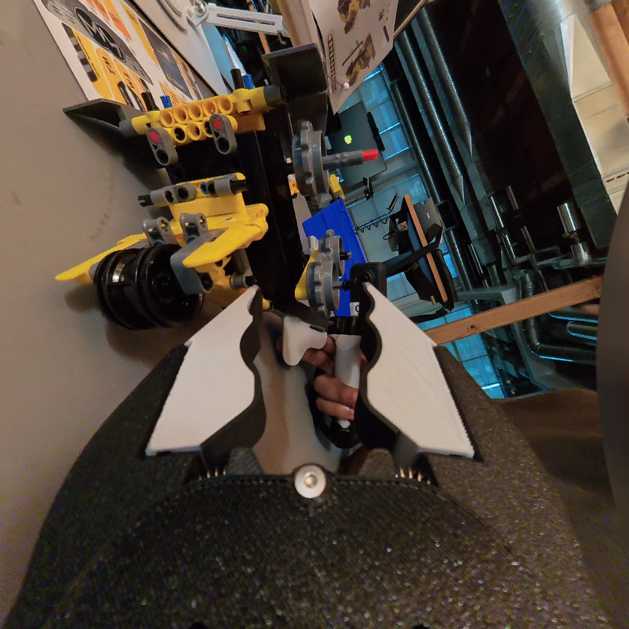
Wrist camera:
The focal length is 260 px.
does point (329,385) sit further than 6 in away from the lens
Yes
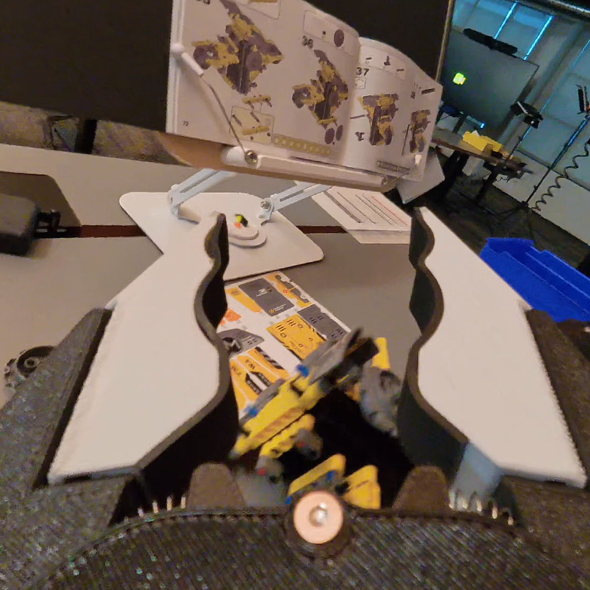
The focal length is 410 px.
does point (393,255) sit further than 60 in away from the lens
No
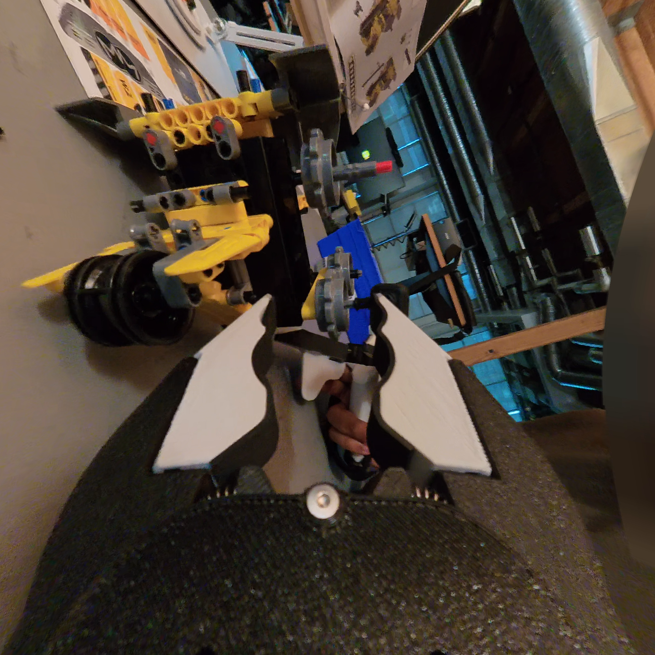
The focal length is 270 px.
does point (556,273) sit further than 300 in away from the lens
No
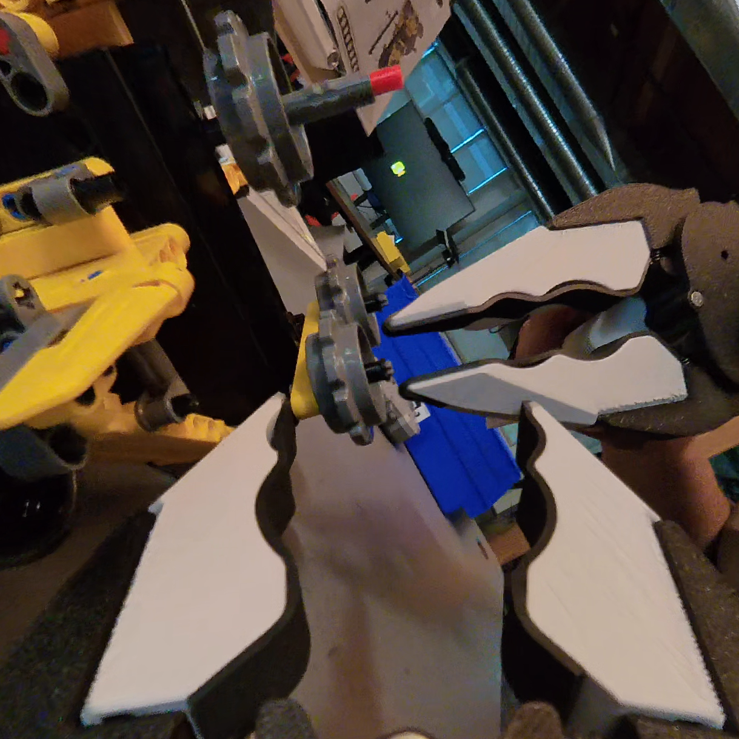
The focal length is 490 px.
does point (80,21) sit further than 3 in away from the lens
Yes
